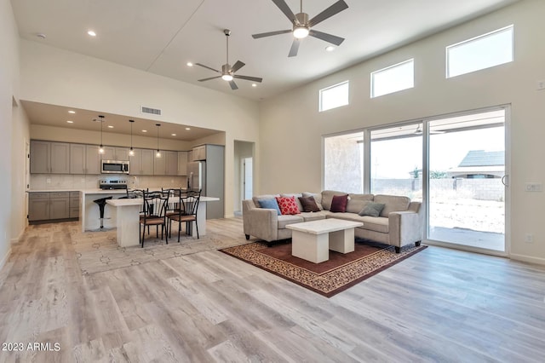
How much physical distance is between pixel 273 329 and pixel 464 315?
1724mm

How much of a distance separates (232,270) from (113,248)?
2.49 meters

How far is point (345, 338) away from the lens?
1.94 meters

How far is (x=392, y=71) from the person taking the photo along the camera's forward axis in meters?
5.41

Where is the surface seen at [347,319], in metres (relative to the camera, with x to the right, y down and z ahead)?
(0.66, 1.20, 2.20)

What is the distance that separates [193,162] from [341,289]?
6426 millimetres

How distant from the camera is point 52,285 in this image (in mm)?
2881

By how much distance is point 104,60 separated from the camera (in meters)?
5.62

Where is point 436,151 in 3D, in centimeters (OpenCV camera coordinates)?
(313, -58, 482)

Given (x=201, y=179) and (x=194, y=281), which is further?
(x=201, y=179)

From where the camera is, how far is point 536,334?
1991 millimetres

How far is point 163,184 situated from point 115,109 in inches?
152

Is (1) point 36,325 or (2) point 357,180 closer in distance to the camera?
(1) point 36,325

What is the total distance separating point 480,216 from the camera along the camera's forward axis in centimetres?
431

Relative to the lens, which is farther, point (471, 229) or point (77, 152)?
point (77, 152)

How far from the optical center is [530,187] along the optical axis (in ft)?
12.4

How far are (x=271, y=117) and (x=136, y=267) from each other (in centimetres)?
606

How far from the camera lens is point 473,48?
434 centimetres

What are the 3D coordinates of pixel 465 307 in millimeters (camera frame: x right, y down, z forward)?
(1840, 1198, 2414)

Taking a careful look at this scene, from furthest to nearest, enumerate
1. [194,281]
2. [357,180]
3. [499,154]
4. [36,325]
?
[357,180] > [499,154] > [194,281] > [36,325]

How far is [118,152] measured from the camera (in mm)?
8094

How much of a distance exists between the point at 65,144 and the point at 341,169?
25.5 ft

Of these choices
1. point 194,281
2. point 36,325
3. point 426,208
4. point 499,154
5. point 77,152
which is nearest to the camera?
point 36,325
